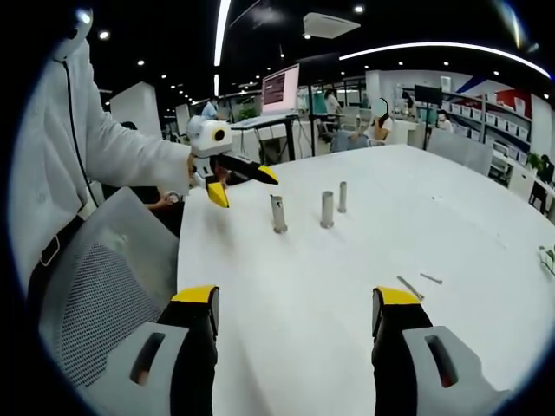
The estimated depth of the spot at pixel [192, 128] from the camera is 278 millimeters.
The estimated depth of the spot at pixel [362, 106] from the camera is 4948 millimeters.
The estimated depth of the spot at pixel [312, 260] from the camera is 263 millimeters.
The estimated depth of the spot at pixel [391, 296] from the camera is 120 millimeters.
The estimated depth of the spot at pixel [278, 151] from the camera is 2524 millimeters.
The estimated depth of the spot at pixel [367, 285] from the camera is 210 millimeters.
